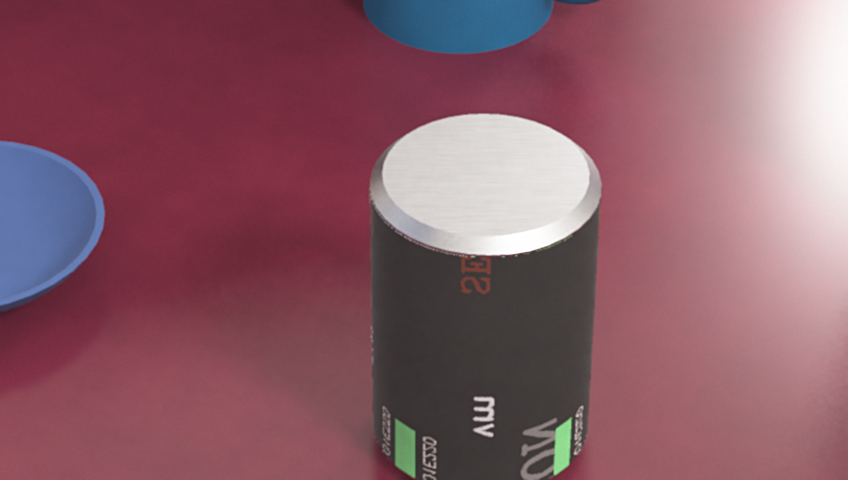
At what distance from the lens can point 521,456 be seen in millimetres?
822

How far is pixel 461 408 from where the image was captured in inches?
31.78

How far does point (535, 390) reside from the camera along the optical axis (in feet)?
2.646

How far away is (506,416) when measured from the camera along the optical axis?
0.809 m

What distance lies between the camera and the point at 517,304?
781 mm

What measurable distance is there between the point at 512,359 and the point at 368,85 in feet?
0.853

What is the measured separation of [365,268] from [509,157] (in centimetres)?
14.5

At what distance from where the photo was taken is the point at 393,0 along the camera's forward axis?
104.4cm

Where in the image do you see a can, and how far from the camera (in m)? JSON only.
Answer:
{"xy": [483, 299], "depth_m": 0.778}

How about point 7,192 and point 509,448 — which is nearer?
point 509,448

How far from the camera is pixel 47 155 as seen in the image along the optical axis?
3.128ft

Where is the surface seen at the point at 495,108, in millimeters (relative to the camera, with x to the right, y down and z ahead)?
(29, -54, 1016)

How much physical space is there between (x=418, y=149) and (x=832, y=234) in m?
0.216

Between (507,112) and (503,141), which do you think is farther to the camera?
(507,112)

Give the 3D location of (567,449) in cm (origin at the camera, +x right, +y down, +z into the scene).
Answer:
(4.8, 7.0, 83.5)

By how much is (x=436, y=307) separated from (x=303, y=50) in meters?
0.288

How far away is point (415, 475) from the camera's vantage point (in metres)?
0.834

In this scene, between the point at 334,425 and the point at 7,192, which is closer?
the point at 334,425
